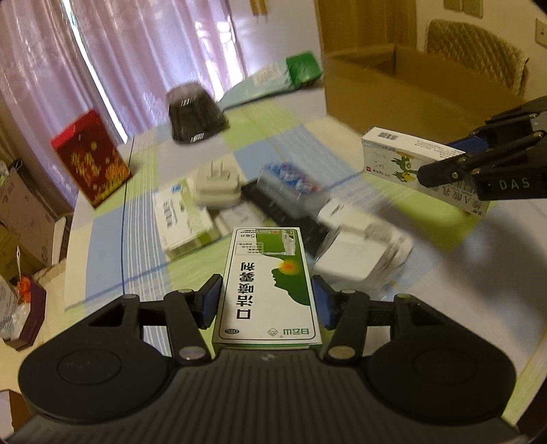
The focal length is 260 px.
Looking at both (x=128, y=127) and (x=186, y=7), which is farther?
(x=128, y=127)

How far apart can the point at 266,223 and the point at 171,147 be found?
320mm

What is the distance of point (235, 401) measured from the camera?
0.144ft

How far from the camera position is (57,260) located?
81.0 cm

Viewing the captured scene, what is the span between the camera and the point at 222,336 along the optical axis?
0.369 ft

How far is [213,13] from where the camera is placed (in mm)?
1026

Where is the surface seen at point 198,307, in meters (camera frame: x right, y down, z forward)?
(-0.030, 0.038, 0.101)

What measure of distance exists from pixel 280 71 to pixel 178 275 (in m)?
0.53

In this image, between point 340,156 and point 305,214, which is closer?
point 305,214

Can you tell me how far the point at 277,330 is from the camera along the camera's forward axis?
116 mm

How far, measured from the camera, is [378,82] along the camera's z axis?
29.8 centimetres

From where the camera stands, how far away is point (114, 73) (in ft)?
3.40

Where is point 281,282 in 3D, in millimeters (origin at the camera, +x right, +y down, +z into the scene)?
(8, 38, 146)

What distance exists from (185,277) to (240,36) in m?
1.36

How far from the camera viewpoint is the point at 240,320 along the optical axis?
12.2 cm

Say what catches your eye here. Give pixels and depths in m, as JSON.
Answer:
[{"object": "black tub", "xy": [195, 113], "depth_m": 0.464}, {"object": "green-and-white medicine box", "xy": [268, 287], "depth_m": 0.143}, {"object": "white plug adapter", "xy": [217, 188], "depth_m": 0.315}, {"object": "blue-white pack", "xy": [291, 181], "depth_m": 0.297}, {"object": "red gift box", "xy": [91, 157], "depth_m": 0.368}, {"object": "flat green-ended package", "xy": [274, 82], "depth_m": 0.560}]

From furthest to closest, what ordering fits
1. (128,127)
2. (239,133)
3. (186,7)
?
(128,127), (186,7), (239,133)

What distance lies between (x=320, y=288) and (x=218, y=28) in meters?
1.48
